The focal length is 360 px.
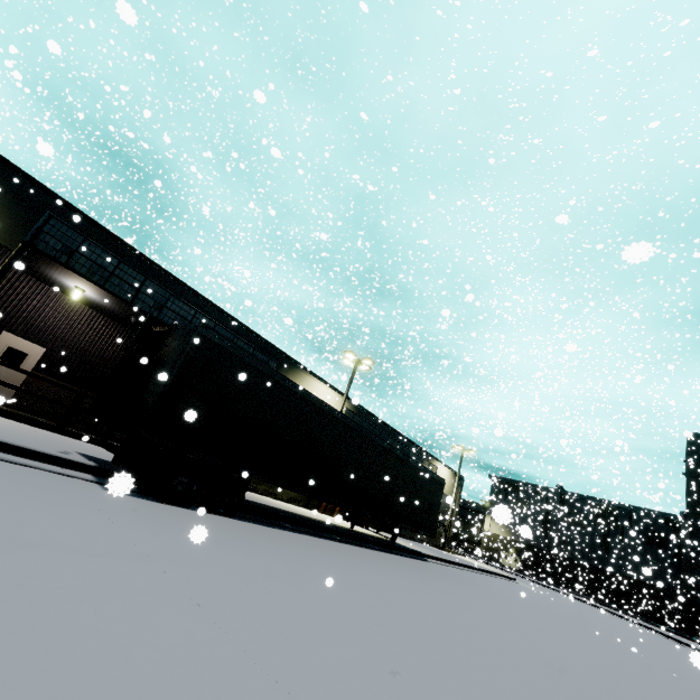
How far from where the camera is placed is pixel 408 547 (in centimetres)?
1837

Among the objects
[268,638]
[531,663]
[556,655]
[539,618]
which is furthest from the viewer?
[539,618]

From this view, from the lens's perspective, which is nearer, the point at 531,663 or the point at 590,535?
the point at 531,663

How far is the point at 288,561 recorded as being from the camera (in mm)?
6505

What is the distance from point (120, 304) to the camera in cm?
1419

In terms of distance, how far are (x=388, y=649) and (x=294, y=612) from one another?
1.11 meters

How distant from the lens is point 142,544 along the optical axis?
14.7ft

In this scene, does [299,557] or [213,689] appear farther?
[299,557]

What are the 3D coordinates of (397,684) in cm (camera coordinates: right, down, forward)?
(42, 297, 316)

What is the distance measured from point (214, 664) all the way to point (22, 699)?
1151mm

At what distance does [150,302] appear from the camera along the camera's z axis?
54.3 ft

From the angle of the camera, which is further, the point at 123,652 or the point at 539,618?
the point at 539,618

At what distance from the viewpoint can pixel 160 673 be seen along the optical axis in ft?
7.15

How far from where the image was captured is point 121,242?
15440mm

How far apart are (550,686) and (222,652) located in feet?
15.4

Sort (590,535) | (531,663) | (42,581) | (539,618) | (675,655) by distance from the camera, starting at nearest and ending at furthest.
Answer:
(42,581)
(531,663)
(539,618)
(675,655)
(590,535)

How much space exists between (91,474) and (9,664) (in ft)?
22.7

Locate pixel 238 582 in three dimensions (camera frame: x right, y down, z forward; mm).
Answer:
(-1356, 2823, 4307)

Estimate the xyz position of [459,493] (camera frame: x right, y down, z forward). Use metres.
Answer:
(12.32, 16.18, 40.24)

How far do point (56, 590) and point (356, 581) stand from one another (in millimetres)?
5496

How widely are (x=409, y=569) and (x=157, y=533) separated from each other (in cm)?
931

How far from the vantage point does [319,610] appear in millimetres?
4403

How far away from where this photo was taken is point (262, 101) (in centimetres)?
367
